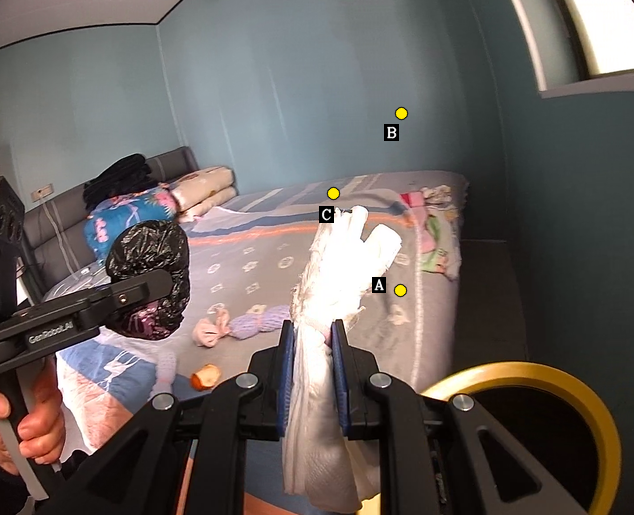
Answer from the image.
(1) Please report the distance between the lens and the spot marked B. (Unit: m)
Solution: Around 1.42 meters
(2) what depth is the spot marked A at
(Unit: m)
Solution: Around 0.51 meters
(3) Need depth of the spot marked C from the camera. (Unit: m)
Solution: Around 1.48 meters
